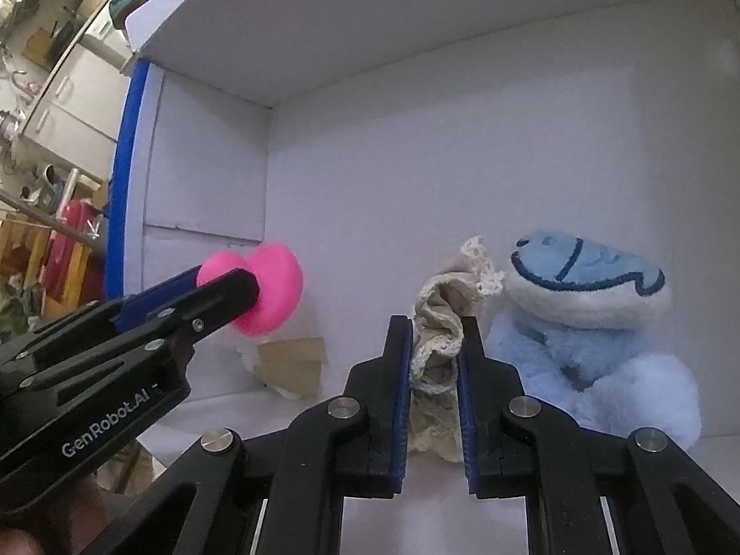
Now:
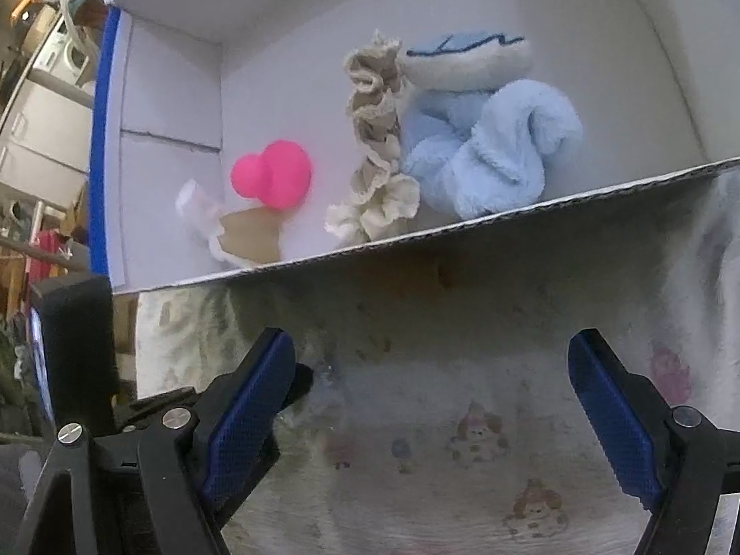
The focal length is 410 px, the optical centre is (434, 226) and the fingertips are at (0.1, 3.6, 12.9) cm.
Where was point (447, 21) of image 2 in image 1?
[560, 178]
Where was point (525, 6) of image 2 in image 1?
[659, 186]
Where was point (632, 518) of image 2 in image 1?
out of view
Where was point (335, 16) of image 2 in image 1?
[418, 124]
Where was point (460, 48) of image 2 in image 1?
[586, 284]
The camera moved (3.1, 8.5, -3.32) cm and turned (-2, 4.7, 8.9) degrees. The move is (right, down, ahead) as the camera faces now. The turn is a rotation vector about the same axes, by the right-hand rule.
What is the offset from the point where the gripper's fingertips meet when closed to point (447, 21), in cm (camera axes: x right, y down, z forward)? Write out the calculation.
Same point in image 1: (560, 178)
Lens distortion: too large to triangulate
Estimated depth ≈ 21.7 cm
Right of the camera ≈ 0.8 cm
Down from the camera ≈ -11.9 cm
Offset = (right, down, depth) - fingertips = (0.8, -11.9, 21.7) - (0.1, 3.6, 12.9) = (0.7, -15.5, 8.8) cm
Would closing now pinch that exact spot? no
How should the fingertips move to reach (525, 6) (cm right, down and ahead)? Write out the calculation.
Same point in image 1: (659, 186)
Lens distortion: too large to triangulate
Estimated depth ≈ 19.7 cm
Right of the camera ≈ 5.0 cm
Down from the camera ≈ -12.0 cm
Offset = (right, down, depth) - fingertips = (5.0, -12.0, 19.7) - (0.1, 3.6, 12.9) = (4.9, -15.6, 6.8) cm
Would closing now pinch that exact spot? no
